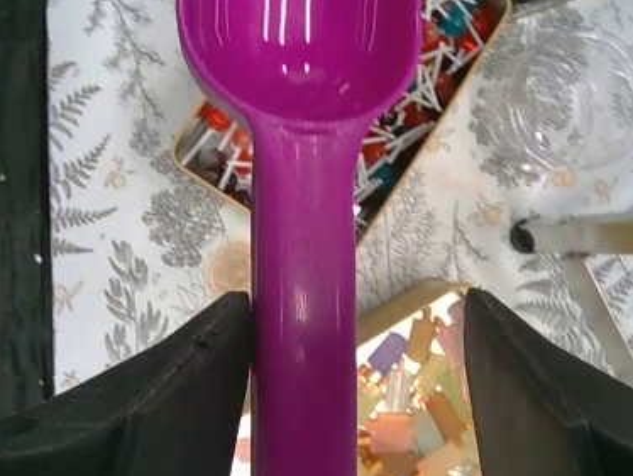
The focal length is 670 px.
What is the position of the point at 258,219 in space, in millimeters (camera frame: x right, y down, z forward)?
(-12, -4, 145)

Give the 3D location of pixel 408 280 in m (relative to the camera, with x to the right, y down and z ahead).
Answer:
(0.059, 0.027, 0.419)

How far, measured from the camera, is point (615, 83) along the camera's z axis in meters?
0.433

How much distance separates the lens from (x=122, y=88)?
400mm

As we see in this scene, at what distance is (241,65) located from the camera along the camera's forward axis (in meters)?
0.165

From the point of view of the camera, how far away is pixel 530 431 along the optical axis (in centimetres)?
8.7

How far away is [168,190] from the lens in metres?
0.403

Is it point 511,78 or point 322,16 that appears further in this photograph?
point 511,78

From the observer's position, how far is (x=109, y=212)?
40.0 cm

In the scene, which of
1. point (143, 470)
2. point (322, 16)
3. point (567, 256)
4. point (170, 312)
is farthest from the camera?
point (170, 312)

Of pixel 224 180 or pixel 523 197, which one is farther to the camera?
pixel 523 197

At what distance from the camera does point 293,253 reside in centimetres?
14.2

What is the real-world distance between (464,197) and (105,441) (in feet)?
1.226

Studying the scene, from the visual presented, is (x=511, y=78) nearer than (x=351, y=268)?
No

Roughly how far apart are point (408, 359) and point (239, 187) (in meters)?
0.147

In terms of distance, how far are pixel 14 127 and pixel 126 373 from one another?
0.342 m

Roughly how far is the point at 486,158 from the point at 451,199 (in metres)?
0.036

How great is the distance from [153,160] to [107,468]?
34.9 centimetres

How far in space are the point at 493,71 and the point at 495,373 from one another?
0.350 m

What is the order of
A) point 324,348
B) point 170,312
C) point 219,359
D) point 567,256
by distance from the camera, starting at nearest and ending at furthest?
point 219,359
point 324,348
point 567,256
point 170,312

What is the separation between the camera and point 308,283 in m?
0.142

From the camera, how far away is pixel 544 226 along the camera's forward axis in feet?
1.285

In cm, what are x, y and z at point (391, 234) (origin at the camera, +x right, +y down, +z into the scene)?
(4.8, -0.2, 41.7)
